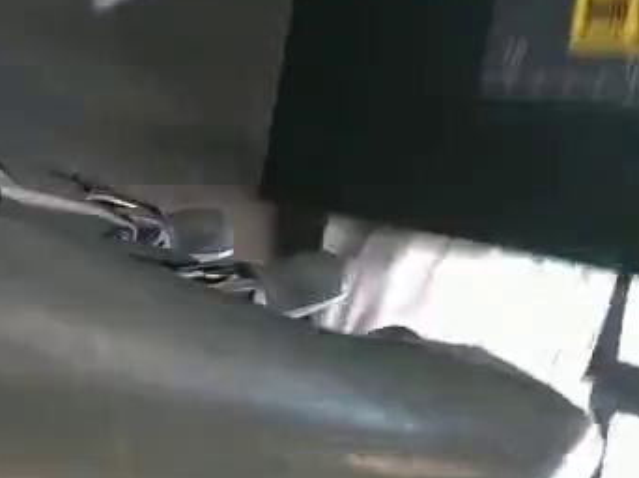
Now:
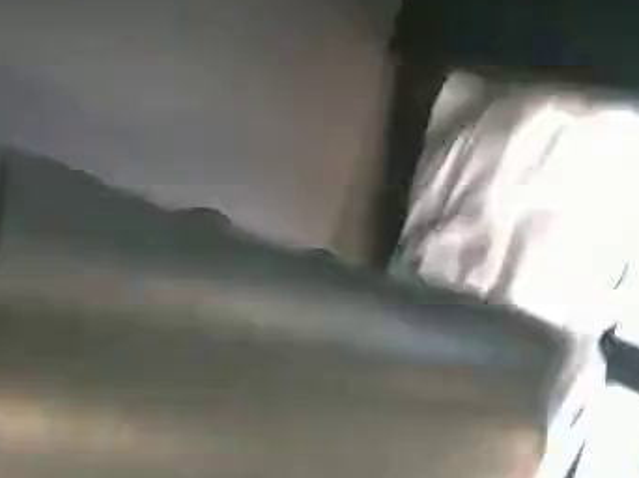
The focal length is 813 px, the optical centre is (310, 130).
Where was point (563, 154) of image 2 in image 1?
[446, 289]
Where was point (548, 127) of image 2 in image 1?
[426, 266]
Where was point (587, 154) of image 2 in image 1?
[471, 285]
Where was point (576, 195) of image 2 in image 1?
[467, 326]
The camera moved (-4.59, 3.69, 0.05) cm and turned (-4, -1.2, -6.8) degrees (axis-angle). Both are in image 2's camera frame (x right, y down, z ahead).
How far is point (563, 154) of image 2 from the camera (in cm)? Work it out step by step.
Same point in image 1: (446, 289)
Lens distortion: small
Corrected for the turn = (446, 289) rotated by (4, 1.2, 6.8) degrees = (446, 247)
Parallax in x = 446 − 563 = -117 px
Pixels from centre = 446 − 310 = 136 px
Depth = (focal length × move right − pixels from centre × move ahead) / parallax = (813 × (-4.59) − 136 × 0.05) / (-117) = (-3731.67 − 6.8) / (-117) = -3738.47 / (-117) = 32.0 cm
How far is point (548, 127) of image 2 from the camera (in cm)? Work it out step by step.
Same point in image 1: (426, 266)
Lens distortion: small
Corrected for the turn = (426, 266) rotated by (4, 1.2, 6.8) degrees = (429, 222)
Parallax in x = 429 − 548 = -119 px
Pixels from centre = 429 − 310 = 119 px
Depth = (focal length × move right − pixels from centre × move ahead) / parallax = (813 × (-4.59) − 119 × 0.05) / (-119) = (-3731.67 − 5.95) / (-119) = -3737.62 / (-119) = 31.4 cm
